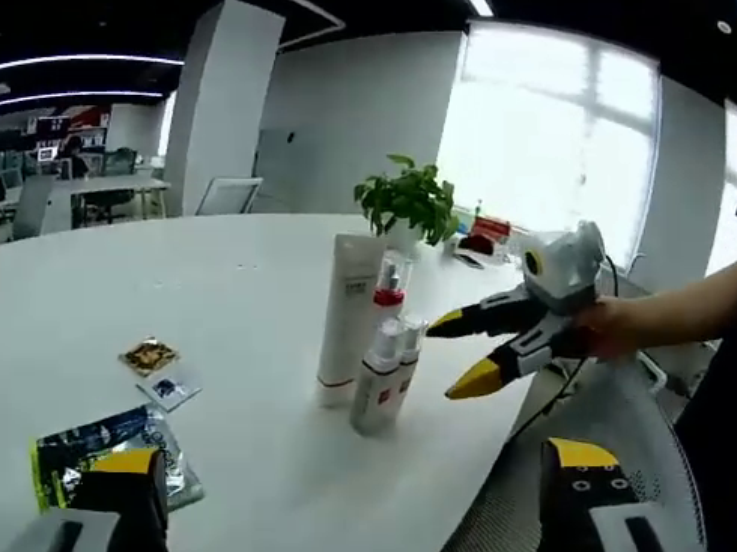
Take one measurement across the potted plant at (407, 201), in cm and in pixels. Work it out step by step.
Real span ≈ 32.7 cm
Edge pixels: (381, 174), (444, 240)
Span in pixels = √((444 − 381)² + (240 − 174)²) = 91 px
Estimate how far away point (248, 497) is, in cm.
21.8
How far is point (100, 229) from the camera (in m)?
0.760
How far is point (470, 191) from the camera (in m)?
2.343
